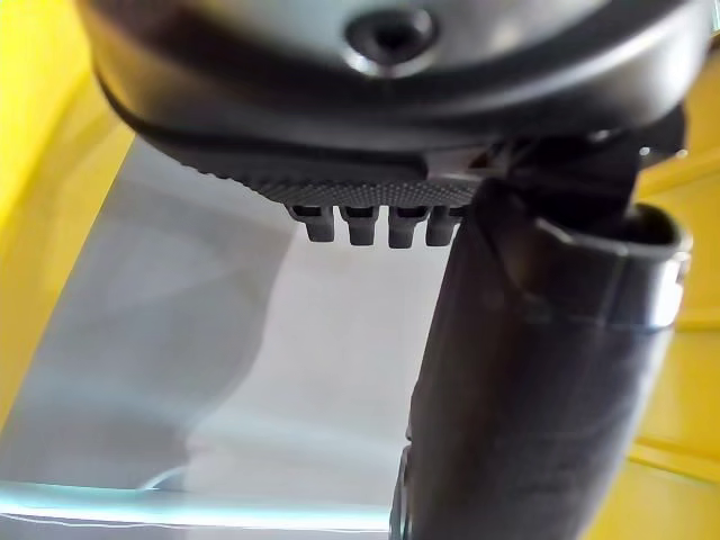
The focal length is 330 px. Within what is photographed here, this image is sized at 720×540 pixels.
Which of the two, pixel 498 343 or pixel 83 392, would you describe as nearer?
pixel 498 343

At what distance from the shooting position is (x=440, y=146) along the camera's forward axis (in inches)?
1.96

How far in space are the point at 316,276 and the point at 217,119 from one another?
438mm

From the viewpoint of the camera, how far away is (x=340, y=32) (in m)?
0.04

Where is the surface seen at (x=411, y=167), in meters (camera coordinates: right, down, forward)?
(0.006, -0.020, 0.055)

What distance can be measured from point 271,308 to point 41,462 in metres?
0.30

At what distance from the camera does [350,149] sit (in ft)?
0.17

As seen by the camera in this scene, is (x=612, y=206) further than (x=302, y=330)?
No

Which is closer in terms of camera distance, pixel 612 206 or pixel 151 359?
pixel 612 206

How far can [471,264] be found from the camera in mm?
56

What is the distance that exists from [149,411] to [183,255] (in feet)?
0.63

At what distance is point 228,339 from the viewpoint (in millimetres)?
437

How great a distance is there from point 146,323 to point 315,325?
20.5cm

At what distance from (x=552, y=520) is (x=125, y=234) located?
50.6 centimetres

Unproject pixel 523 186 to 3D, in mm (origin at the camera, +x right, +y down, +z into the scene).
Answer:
(23, -16, 53)

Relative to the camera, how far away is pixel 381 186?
64 millimetres

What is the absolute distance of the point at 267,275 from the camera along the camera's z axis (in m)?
0.46

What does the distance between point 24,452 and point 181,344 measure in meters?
0.19

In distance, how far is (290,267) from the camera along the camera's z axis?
0.47 metres

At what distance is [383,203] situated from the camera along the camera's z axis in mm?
79

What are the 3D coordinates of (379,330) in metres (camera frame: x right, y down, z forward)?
(0.005, 0.062, 0.499)
